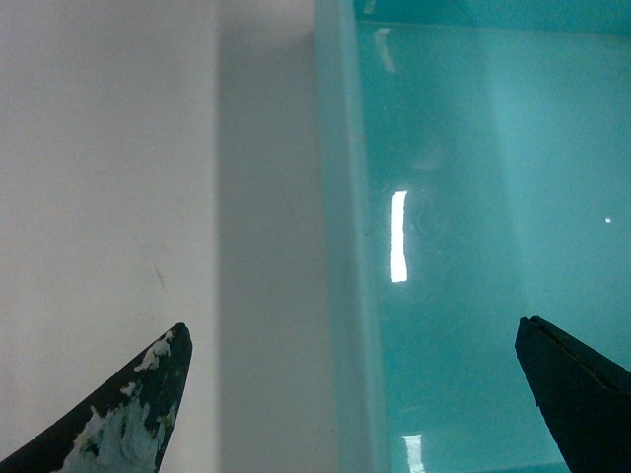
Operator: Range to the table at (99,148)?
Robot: 17.0 centimeters
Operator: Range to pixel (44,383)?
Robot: 14.9 centimeters
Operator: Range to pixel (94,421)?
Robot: 6.6 centimeters
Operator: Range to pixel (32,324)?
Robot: 15.3 centimeters
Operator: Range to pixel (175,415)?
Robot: 8.9 centimeters
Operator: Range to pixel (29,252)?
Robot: 15.1 centimeters
